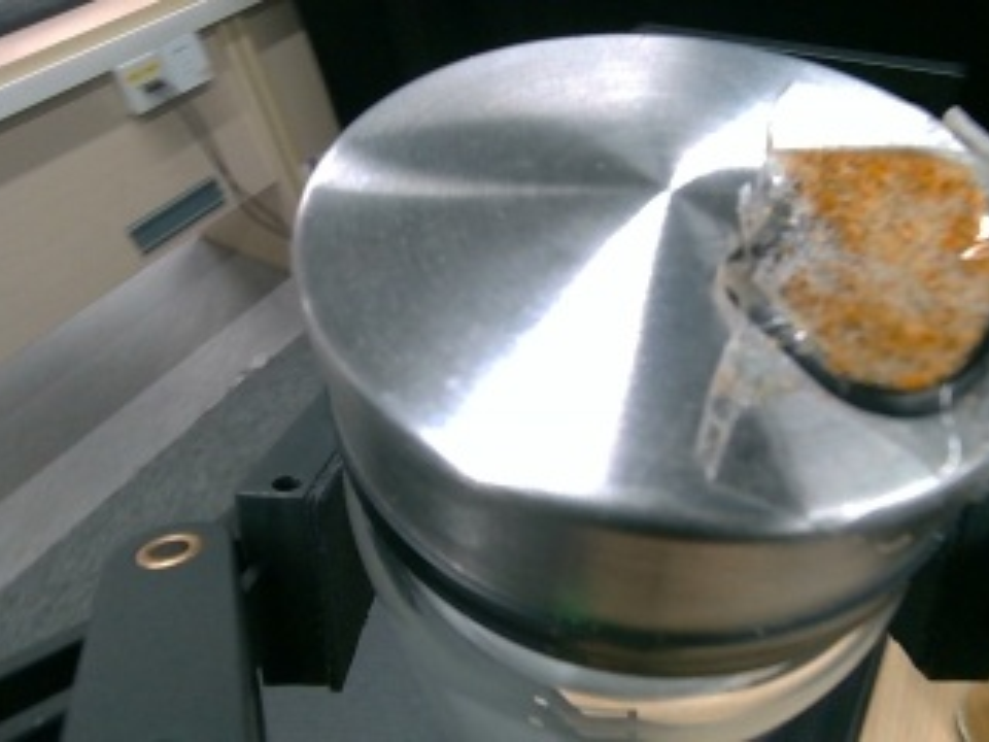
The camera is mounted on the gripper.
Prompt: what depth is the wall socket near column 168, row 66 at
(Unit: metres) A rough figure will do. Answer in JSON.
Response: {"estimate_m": 1.34}

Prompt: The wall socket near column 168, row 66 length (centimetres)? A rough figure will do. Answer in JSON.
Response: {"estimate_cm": 19}

